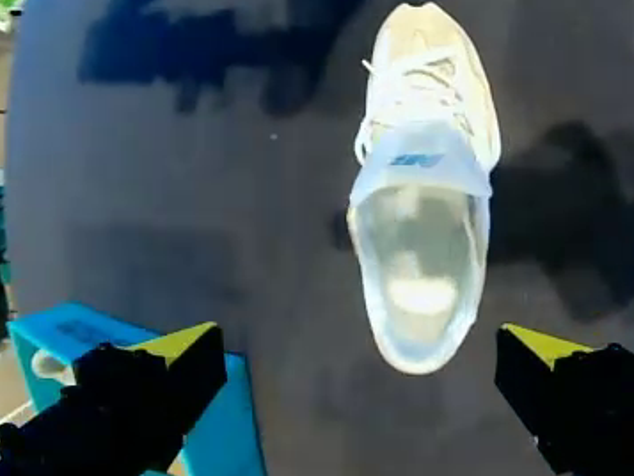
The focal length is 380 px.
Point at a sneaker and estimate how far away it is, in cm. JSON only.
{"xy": [427, 144], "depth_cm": 19.8}
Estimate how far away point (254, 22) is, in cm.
37.0
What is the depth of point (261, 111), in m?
0.370
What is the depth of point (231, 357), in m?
0.379
